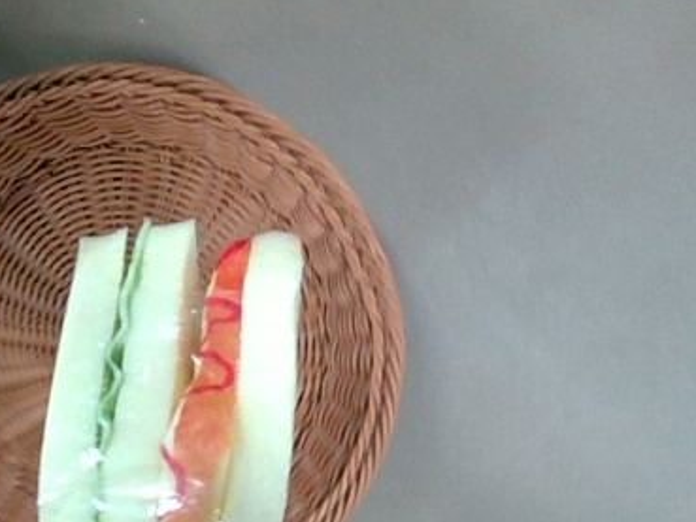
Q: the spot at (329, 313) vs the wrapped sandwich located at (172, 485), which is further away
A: Between the spot at (329, 313) and the wrapped sandwich located at (172, 485), the more distant from the lens is the spot at (329, 313).
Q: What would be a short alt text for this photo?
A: Wrapped sandwich in a brown woven basket
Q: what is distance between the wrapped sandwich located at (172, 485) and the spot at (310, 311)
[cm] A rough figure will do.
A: distance from the wrapped sandwich located at (172, 485) to the spot at (310, 311) is roughly 28 cm
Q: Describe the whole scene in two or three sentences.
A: A round brown woven basket sits on a plain grey surface, cut off by the left edge of the picture. In it is what looks like a sandwich in clear, shiny wrapping, with pale slices, a wavy green layer and an orange-red filling marked with a red squiggle. The grey surface to the right is empty.
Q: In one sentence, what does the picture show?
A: The picture shows a sandwich in clear wrapping lying in a round wicker-style basket on a grey surface.
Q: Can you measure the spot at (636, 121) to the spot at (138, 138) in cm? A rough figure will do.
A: Going straight from the spot at (636, 121) to the spot at (138, 138) covers 26 cm.
